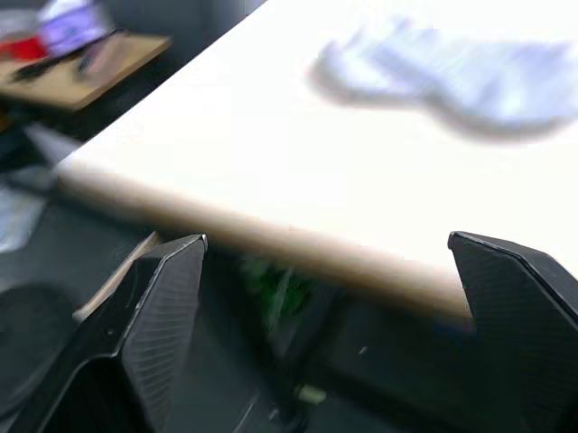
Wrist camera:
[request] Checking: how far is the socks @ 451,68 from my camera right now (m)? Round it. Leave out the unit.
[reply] 0.26
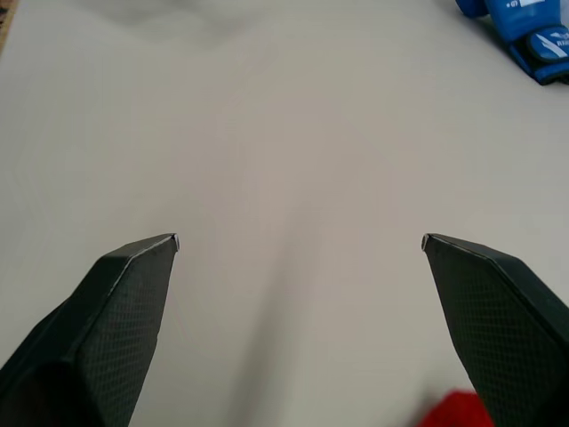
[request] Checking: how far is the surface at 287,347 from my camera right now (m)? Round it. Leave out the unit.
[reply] 0.17
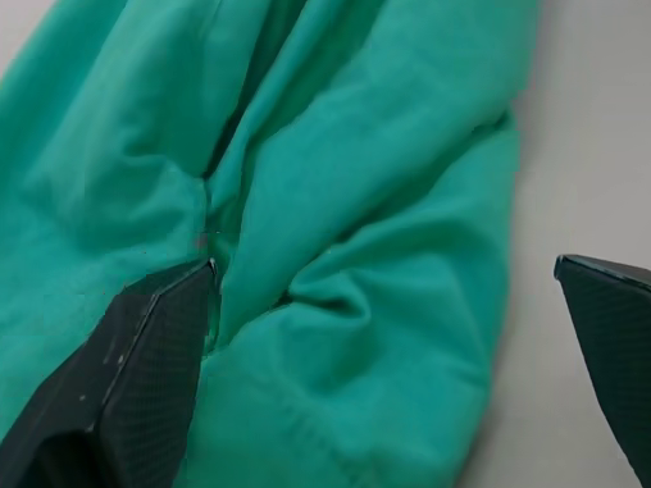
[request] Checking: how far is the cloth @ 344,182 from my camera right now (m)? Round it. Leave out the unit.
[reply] 0.11
